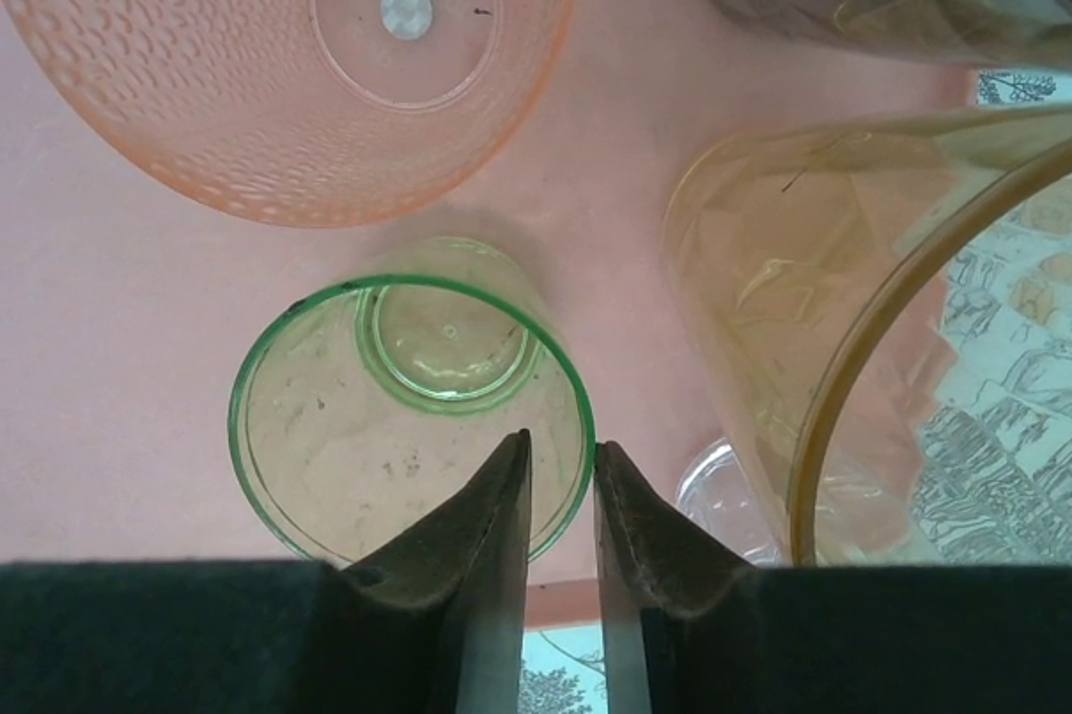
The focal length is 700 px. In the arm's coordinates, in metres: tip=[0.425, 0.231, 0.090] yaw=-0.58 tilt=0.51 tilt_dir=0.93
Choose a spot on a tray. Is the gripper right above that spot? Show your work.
Tray: pixel (107, 332)
Spot straight below the gripper: (558, 348)
Gap right in the picture ≈ -0.135 m
Gap up in the picture ≈ 0.006 m
Picture right, in the arm's axes = (cos(yaw), sin(yaw)) = (cos(-0.58), sin(-0.58)) = (0.836, -0.548)
Picture up, in the arm's axes = (-sin(yaw), cos(yaw)) = (0.548, 0.836)
Move = gap right · picture right + gap up · picture up = -0.135 · (0.836, -0.548) + 0.006 · (0.548, 0.836) = (-0.110, 0.079) m
New position = tip + move = (0.425, 0.231) + (-0.110, 0.079) = (0.315, 0.310) m
Length of the move = √((-0.110)² + 0.079²) = 0.135 m
Lined up (within 0.02 m)? 0.135 ≥ 0.02, so no
